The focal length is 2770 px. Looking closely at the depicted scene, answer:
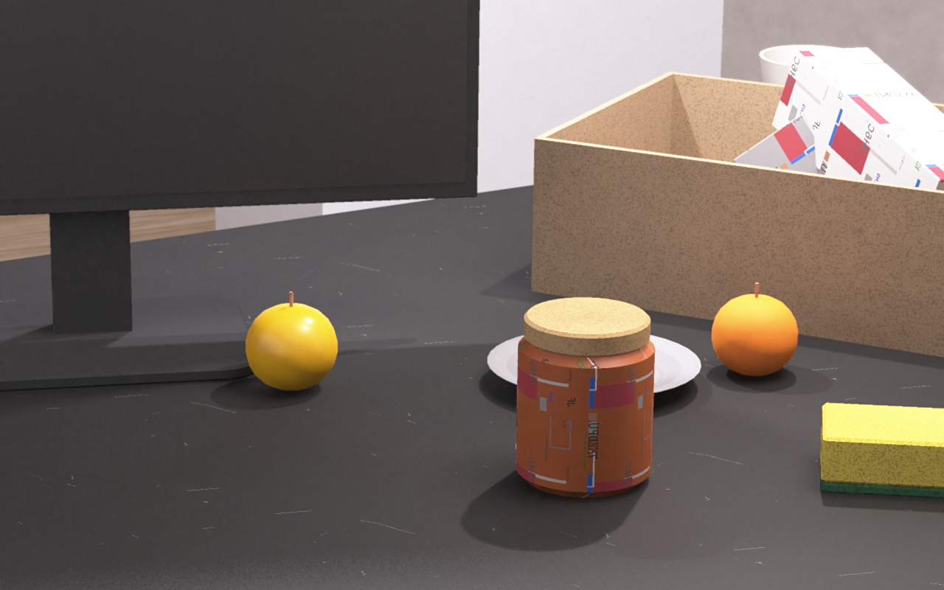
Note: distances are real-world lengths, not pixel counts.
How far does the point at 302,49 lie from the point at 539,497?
404 millimetres

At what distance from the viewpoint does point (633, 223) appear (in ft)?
6.744

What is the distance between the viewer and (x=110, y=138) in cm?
191.9

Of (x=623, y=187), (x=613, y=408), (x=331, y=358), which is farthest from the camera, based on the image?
(x=623, y=187)

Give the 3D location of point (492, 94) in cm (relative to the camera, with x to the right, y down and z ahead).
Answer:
(2.4, -24.2, 334.2)

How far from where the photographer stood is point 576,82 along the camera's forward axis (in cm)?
340.0

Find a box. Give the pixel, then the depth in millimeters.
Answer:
(864, 119), 2050 millimeters

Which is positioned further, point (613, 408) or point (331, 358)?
point (331, 358)

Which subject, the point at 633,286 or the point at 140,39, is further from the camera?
the point at 633,286

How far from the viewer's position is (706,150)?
2294mm

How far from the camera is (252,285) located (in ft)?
6.938

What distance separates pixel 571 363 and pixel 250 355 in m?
0.287

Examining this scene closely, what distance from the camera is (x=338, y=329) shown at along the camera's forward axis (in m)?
2.015

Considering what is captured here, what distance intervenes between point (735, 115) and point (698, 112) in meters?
0.033

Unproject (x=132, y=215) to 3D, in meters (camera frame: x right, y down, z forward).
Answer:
(-0.615, -0.143, 5.007)

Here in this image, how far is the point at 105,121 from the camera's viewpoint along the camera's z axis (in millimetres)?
1915

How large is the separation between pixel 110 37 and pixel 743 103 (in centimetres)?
59.8

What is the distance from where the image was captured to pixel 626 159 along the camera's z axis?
204.4 centimetres
